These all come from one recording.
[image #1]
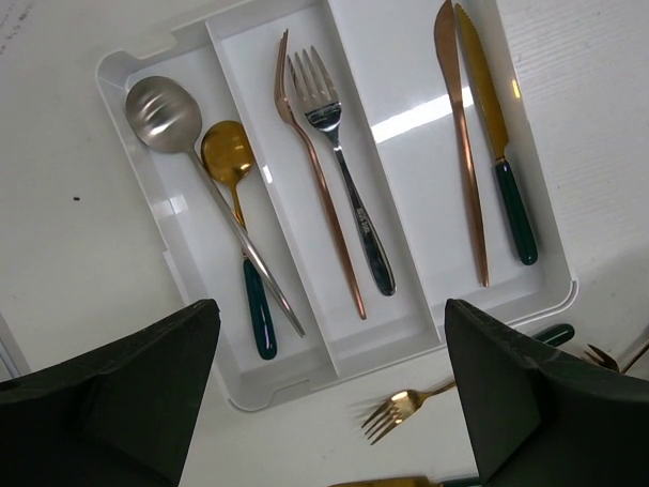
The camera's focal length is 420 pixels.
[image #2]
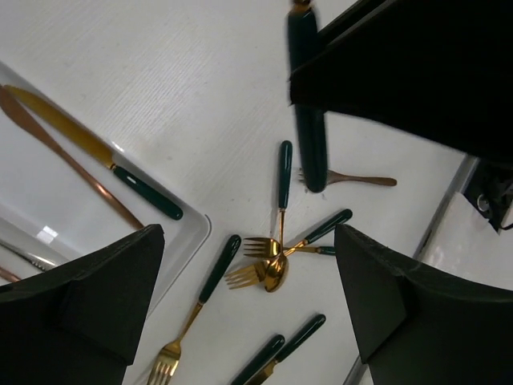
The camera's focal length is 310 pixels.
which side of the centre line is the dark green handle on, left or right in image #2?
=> Left.
